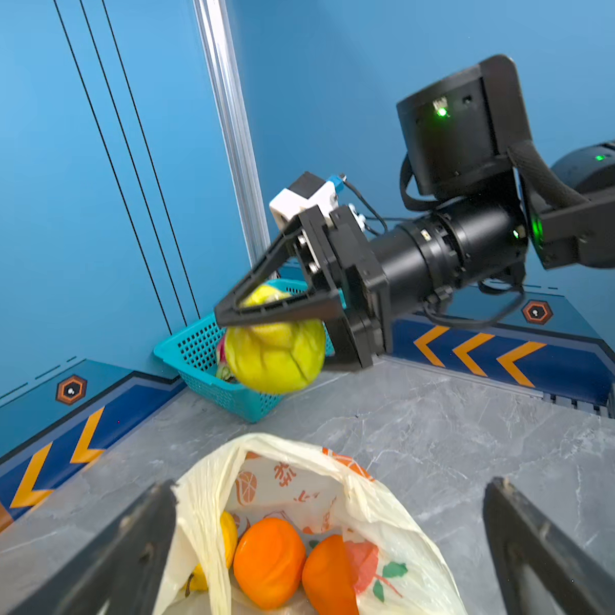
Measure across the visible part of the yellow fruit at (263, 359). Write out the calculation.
Real size ≈ 6.5 cm
Opposite edges: (228, 363), (324, 354)
Size in the image = sqrt((324 - 228)^2 + (363 - 354)^2) = 96 px
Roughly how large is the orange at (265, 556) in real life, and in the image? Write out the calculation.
Real size ≈ 7.6 cm
Opposite edges: (243, 534), (297, 588)
Size in the image = sqrt((297 - 243)^2 + (588 - 534)^2) = 76 px
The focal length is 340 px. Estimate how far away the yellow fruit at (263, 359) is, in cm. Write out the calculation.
Distance from the camera = focal length * real size / size in the image = 340 * 6.5 / 96 = 23.0 cm
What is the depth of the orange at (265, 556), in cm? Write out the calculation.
Distance from the camera = focal length * real size / size in the image = 340 * 7.6 / 76 = 34.0 cm
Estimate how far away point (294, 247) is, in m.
0.212
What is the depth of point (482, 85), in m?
0.191
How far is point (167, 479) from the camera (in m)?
0.521
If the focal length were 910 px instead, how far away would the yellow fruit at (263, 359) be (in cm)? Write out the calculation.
Distance from the camera = focal length * real size / size in the image = 910 * 6.5 / 96 = 61.6 cm
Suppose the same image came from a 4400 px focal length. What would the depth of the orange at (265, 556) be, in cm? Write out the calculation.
Distance from the camera = focal length * real size / size in the image = 4400 * 7.6 / 76 = 440.0 cm
